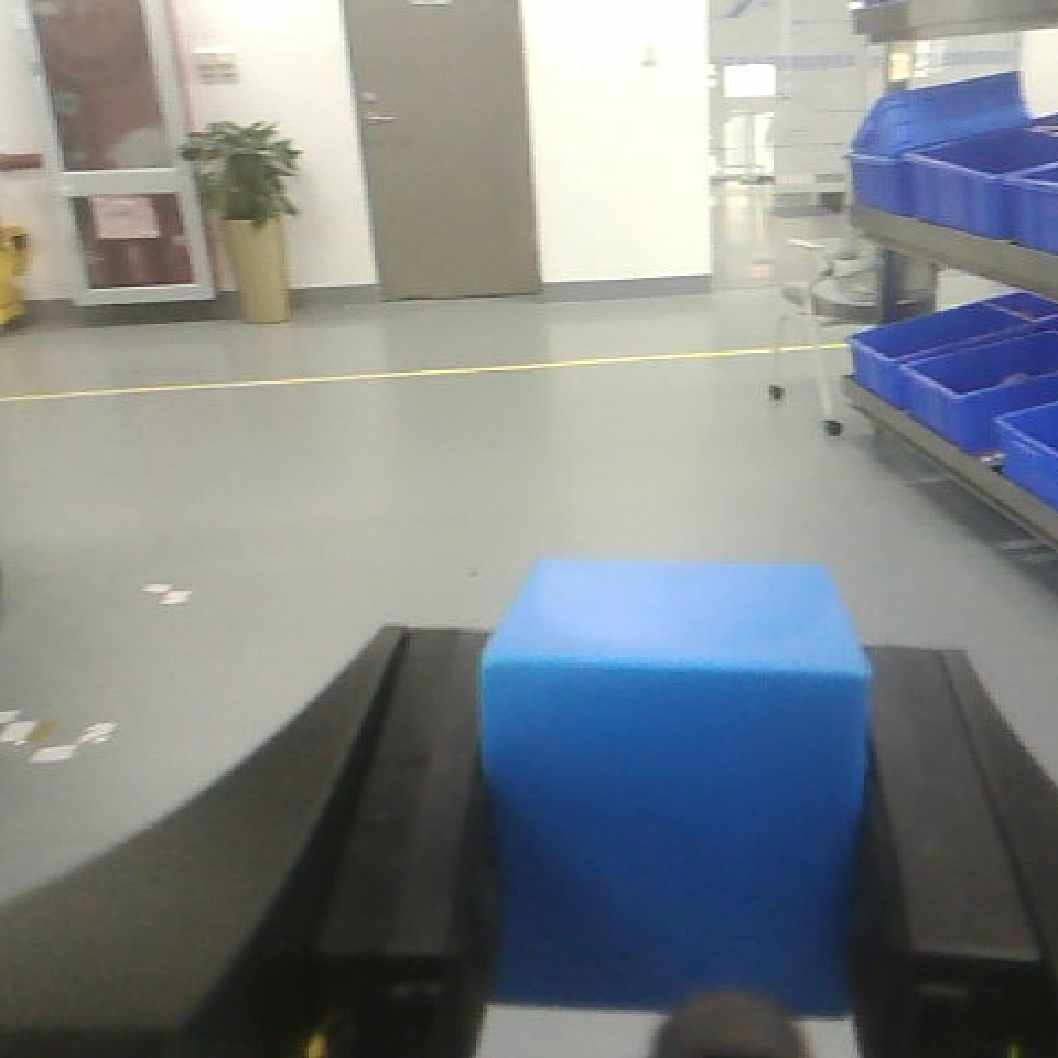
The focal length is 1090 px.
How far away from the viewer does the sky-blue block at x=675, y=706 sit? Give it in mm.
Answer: Close to 90 mm.
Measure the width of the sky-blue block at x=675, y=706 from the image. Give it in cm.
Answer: Roughly 3.2 cm.
